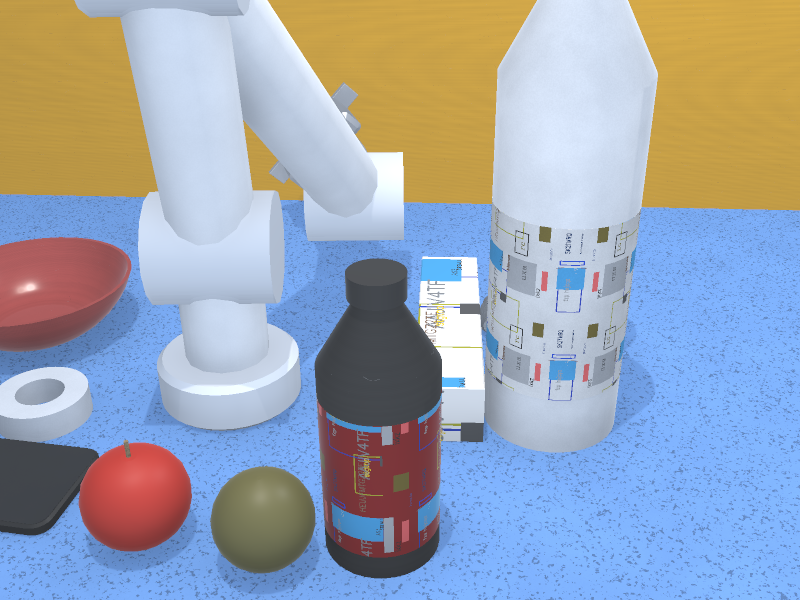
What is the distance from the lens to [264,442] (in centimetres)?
58.4

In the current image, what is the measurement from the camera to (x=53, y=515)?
0.51m

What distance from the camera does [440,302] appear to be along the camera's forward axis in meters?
0.66

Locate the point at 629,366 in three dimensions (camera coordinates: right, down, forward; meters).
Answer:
(0.169, 0.049, 0.661)

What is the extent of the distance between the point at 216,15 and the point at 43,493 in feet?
0.96

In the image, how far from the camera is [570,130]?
1.551ft

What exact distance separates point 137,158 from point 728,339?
0.74m

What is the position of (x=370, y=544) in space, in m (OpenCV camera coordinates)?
(-0.015, 0.127, 0.467)

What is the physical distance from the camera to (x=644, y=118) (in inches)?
19.07

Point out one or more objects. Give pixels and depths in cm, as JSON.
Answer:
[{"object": "bottle", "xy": [379, 428], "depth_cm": 43.2}]

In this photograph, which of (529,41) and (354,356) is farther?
(529,41)

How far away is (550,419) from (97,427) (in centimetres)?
29.9

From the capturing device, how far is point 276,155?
2.074 feet

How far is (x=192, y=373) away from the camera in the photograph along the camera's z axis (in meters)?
0.59

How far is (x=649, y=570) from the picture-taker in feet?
1.58

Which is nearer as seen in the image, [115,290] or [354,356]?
[354,356]

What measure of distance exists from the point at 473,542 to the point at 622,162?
0.739 feet

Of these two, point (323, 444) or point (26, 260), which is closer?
point (323, 444)
